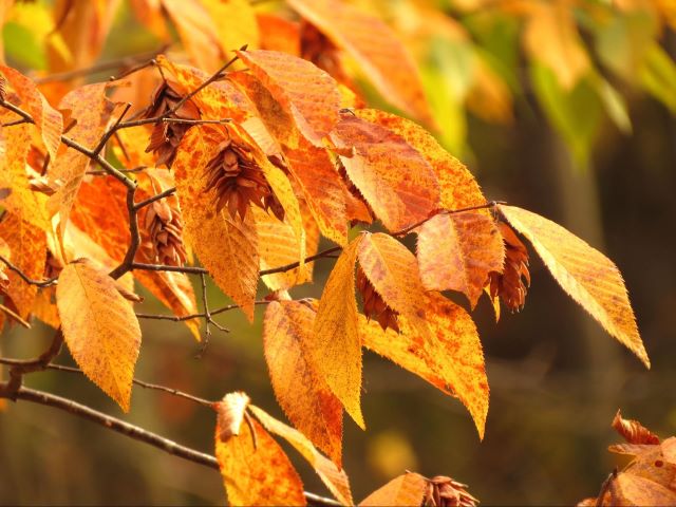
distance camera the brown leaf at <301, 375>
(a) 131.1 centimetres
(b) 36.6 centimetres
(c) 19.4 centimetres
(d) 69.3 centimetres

d

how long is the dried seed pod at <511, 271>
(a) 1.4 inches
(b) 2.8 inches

a

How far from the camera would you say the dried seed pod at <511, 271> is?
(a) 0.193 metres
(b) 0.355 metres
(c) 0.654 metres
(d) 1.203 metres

c

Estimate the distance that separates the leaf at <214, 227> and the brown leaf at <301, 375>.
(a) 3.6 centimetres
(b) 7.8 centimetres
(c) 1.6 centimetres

b

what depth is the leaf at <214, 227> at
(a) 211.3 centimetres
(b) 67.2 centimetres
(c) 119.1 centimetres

b

